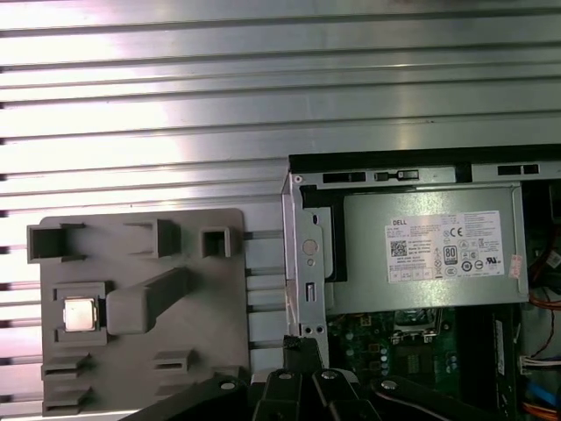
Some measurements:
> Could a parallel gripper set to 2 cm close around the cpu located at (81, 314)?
No.
